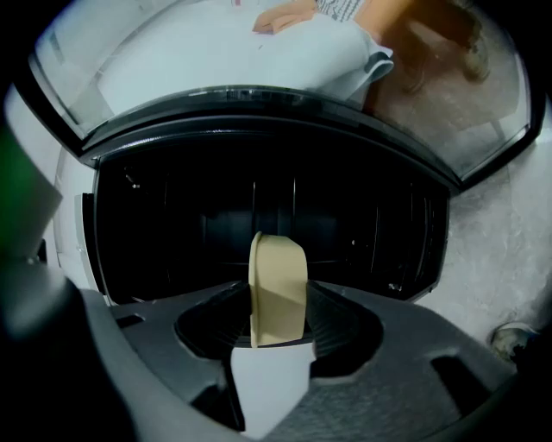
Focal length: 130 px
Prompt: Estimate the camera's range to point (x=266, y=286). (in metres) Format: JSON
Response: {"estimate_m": 0.094}

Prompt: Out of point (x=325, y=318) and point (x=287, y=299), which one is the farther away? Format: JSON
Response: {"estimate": "point (x=287, y=299)"}

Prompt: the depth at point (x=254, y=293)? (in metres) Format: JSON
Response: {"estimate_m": 0.092}

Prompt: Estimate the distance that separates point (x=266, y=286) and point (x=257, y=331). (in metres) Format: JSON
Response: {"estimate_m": 0.044}

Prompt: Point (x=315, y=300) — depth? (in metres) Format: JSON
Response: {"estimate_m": 0.085}

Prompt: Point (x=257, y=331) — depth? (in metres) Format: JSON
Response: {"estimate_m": 0.088}

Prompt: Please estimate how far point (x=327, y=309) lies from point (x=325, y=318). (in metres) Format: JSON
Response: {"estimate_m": 0.008}

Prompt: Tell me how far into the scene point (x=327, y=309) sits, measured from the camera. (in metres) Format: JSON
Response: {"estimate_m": 0.069}

